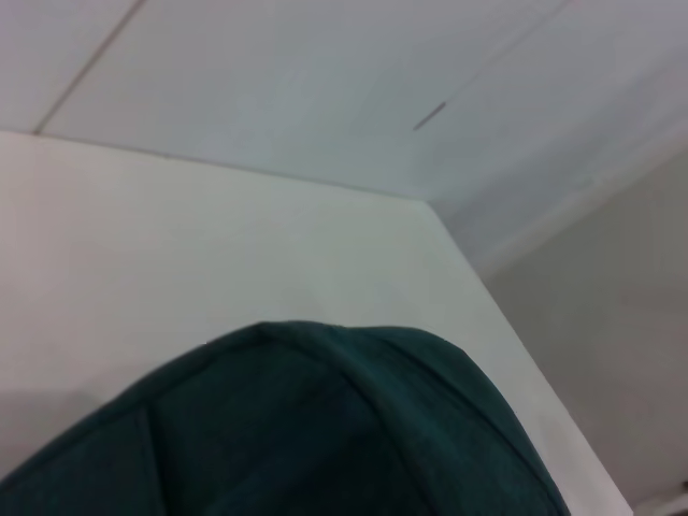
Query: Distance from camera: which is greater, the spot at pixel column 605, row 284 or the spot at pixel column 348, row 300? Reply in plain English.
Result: Between the spot at pixel column 605, row 284 and the spot at pixel column 348, row 300, the more distant from the lens is the spot at pixel column 605, row 284.
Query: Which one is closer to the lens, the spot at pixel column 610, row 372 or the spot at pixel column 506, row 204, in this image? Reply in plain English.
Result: Of the spot at pixel column 610, row 372 and the spot at pixel column 506, row 204, nearest the camera position is the spot at pixel column 506, row 204.
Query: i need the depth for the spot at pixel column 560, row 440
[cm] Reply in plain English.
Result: The z-distance from the camera to the spot at pixel column 560, row 440 is 78.8 cm.
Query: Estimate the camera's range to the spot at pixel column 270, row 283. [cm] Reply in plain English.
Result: Along the camera's viewing axis, the spot at pixel column 270, row 283 is 53.1 cm out.
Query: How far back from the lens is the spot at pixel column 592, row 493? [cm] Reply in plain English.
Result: The depth of the spot at pixel column 592, row 493 is 76.6 cm.
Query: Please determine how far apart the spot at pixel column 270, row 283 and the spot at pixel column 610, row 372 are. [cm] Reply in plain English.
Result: The estimated distance from the spot at pixel column 610, row 372 to the spot at pixel column 270, row 283 is 137.1 cm.
